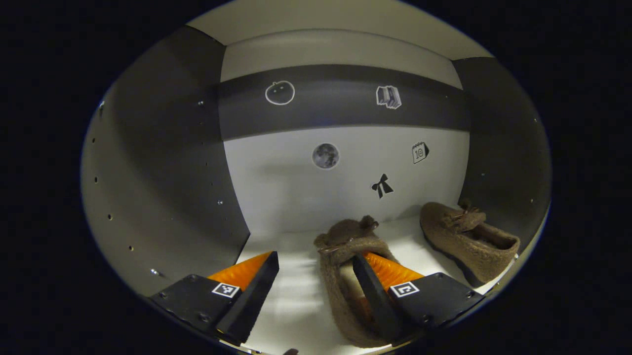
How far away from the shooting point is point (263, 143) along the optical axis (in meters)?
0.220

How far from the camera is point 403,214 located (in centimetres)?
27.8

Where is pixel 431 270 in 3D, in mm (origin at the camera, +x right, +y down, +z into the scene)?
(167, 148, 144)

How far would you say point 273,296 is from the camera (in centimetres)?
14.2

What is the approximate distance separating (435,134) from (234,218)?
39.1cm

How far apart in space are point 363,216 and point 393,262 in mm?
171

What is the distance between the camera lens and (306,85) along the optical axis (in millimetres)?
188

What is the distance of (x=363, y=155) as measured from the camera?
0.756 feet

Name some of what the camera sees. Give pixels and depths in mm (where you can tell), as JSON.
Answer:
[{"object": "bare white shelf", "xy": [292, 296], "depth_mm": 144}, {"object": "dark side wall", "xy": [504, 163]}]

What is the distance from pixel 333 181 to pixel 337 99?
0.469ft

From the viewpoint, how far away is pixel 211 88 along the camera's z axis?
0.510ft

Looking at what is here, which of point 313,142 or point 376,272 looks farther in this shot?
point 313,142

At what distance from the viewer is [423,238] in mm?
215

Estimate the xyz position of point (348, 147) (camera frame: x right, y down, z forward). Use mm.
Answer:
(48, -56, 225)

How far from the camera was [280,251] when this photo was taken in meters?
0.233

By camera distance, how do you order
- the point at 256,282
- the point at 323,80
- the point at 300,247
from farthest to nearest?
the point at 300,247
the point at 323,80
the point at 256,282

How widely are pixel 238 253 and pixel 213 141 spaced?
208mm

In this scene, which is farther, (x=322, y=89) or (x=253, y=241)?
(x=253, y=241)
